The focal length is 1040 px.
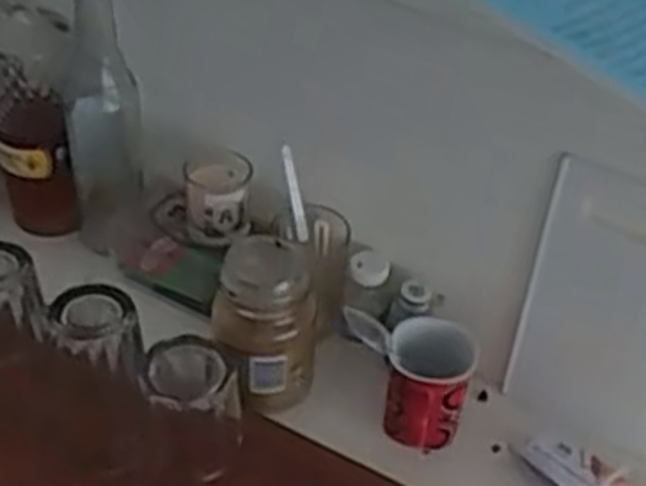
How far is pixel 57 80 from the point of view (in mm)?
851

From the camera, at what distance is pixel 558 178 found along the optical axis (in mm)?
694

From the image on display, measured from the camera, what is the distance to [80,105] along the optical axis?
0.85 m

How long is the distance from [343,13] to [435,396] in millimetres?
274

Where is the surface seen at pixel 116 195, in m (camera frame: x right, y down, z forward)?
(-0.170, -0.038, 0.873)

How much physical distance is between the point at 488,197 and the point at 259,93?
0.615ft

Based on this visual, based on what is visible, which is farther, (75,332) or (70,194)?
(70,194)

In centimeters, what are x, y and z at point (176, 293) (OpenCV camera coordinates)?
(-12.2, 4.3, 87.6)

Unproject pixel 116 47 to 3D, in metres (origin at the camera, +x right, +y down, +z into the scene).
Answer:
(-0.158, -0.151, 0.820)

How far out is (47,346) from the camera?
0.78 meters

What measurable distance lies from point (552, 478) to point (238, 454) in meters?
0.23

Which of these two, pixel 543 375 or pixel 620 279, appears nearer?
pixel 620 279

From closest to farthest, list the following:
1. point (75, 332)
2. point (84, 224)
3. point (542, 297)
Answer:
point (75, 332)
point (542, 297)
point (84, 224)

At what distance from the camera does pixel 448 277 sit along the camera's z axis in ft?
2.64

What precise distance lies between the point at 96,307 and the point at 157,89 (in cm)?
20.1

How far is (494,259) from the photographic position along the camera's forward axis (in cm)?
77.6

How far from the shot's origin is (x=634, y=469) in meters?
0.78

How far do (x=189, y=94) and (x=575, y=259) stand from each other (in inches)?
12.66

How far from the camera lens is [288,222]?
2.747ft

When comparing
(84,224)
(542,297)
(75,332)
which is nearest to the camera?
(75,332)

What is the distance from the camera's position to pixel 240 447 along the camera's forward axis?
0.73 meters

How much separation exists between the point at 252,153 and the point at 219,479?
25.7 centimetres

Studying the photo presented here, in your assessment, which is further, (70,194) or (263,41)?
(70,194)
